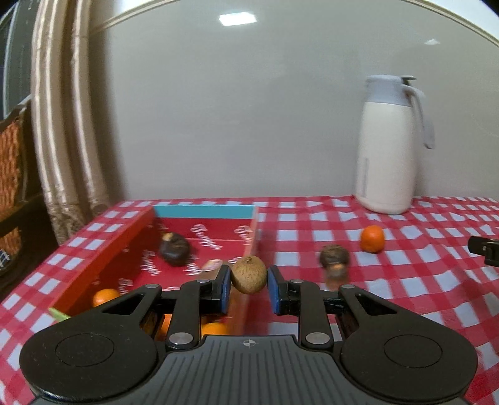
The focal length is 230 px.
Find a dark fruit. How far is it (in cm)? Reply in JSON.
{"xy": [175, 249], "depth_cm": 29.5}
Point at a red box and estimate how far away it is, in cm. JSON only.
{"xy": [115, 256], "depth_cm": 25.2}
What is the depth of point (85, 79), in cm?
42.4
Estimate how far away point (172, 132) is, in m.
0.530
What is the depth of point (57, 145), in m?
0.421
